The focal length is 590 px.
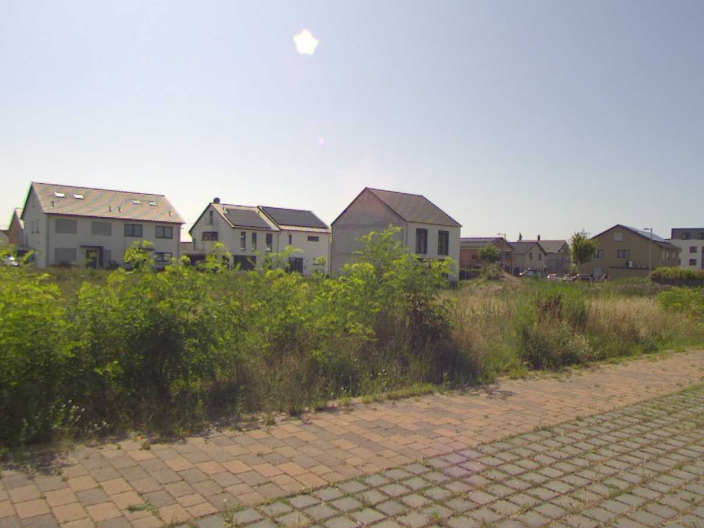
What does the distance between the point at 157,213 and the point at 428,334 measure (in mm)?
65688

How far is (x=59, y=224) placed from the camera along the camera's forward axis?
61033mm

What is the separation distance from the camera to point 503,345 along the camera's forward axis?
838 centimetres

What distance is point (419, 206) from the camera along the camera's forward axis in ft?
202

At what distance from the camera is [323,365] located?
6770mm

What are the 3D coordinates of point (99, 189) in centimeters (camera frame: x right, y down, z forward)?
(-2899, -819, 6877)

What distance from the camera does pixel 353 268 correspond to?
842 cm

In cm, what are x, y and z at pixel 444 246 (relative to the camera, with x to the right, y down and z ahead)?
(989, -184, 6266)

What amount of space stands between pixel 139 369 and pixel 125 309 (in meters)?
0.71

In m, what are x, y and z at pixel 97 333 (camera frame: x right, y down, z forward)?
(-2.52, 0.66, 5.90)

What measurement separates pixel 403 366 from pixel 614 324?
532cm

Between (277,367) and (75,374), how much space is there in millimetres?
2187

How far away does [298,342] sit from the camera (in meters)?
7.42

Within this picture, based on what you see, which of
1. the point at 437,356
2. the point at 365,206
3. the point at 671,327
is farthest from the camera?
the point at 365,206

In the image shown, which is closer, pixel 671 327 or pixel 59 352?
pixel 59 352

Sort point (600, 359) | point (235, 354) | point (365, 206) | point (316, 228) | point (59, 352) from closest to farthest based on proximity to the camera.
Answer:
point (59, 352), point (235, 354), point (600, 359), point (365, 206), point (316, 228)

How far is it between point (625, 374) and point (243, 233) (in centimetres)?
6821

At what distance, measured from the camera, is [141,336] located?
225 inches

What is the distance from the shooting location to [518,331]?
8858 millimetres

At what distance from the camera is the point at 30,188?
216 ft

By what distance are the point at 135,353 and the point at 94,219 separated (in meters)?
62.9

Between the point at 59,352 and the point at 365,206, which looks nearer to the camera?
the point at 59,352
